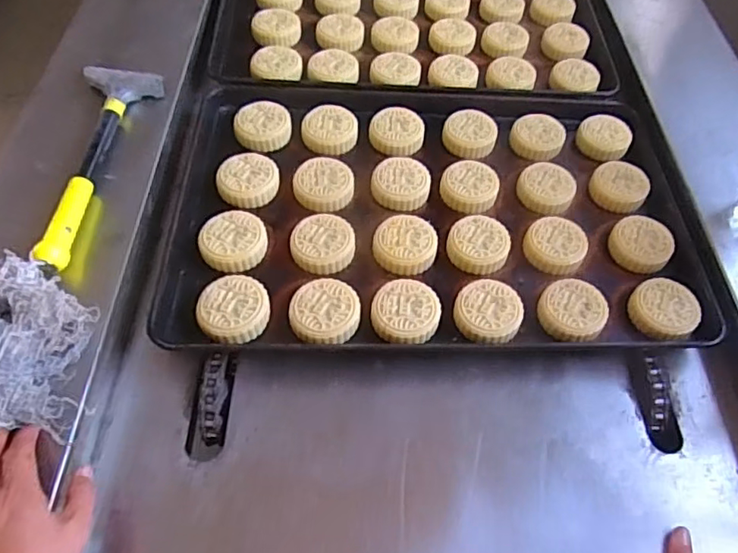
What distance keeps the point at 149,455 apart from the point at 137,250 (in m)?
0.22

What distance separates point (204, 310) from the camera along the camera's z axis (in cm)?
59.2

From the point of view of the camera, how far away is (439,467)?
0.54 meters

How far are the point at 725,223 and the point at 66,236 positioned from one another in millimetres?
730

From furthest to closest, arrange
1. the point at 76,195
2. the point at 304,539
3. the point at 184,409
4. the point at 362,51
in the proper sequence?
the point at 362,51, the point at 76,195, the point at 184,409, the point at 304,539

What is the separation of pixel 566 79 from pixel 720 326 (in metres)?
0.43

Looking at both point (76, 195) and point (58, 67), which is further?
point (58, 67)

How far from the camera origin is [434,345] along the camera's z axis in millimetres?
600

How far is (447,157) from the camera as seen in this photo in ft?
2.54

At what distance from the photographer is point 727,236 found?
0.65 m

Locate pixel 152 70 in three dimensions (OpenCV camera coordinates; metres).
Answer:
(-0.286, -0.276, 0.794)

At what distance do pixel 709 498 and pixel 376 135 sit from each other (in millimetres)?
557

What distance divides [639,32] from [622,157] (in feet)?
1.20

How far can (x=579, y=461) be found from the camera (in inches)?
21.56

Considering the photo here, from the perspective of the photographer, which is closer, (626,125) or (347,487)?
(347,487)

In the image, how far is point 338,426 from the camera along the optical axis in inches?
22.19

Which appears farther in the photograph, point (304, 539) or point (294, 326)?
point (294, 326)

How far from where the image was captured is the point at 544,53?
2.882 ft

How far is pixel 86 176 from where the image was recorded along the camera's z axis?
65.9cm

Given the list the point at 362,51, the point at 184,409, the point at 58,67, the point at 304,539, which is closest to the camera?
the point at 304,539

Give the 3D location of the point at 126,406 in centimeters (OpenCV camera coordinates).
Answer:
(-23.4, 12.6, 57.9)

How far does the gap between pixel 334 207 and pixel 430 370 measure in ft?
0.76

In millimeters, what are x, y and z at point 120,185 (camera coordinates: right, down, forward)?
(-286, -105, 694)
